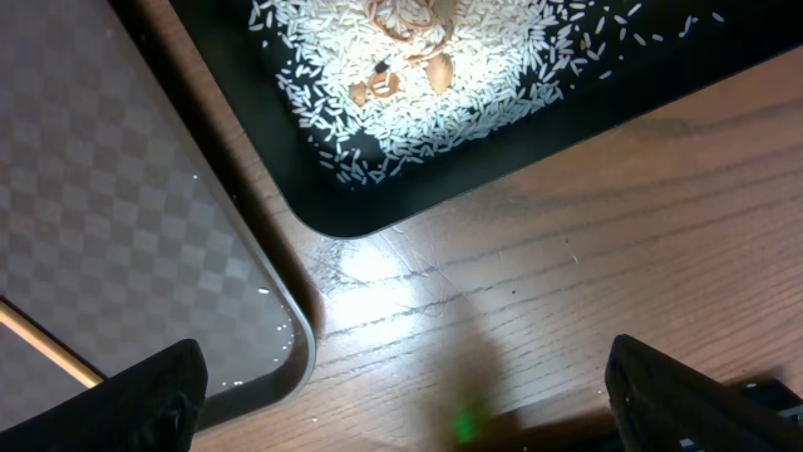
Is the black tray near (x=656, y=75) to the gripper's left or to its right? Right
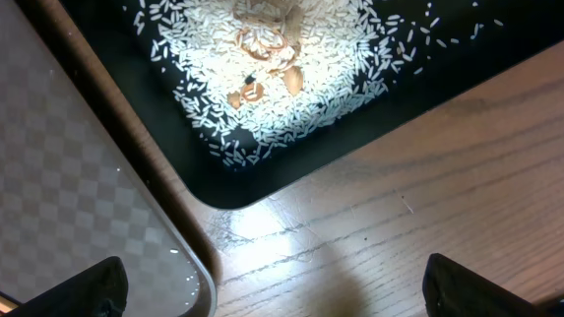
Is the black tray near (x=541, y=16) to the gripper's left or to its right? Right
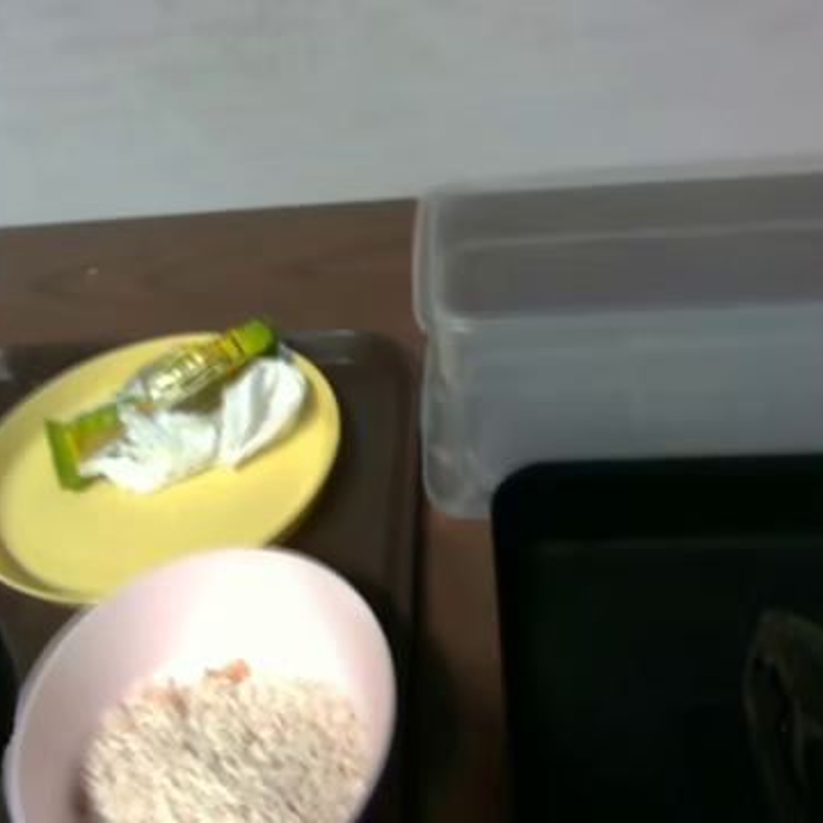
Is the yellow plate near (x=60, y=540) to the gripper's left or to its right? Left
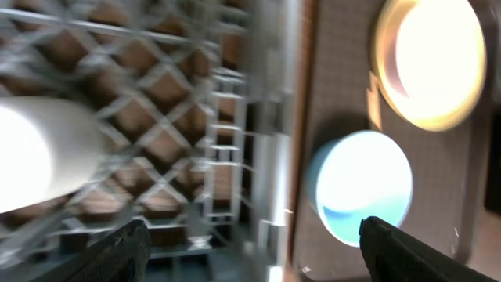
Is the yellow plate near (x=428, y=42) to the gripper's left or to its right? Right
